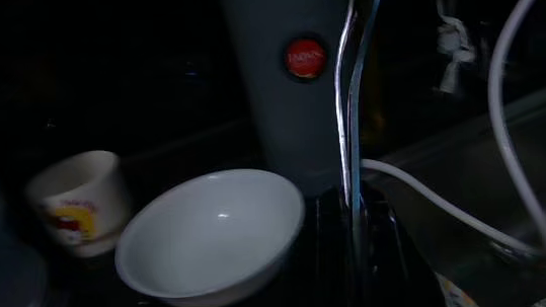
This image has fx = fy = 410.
the small cup maximum length = 10.1 centimetres
the small cup camera depth = 36.1 centimetres
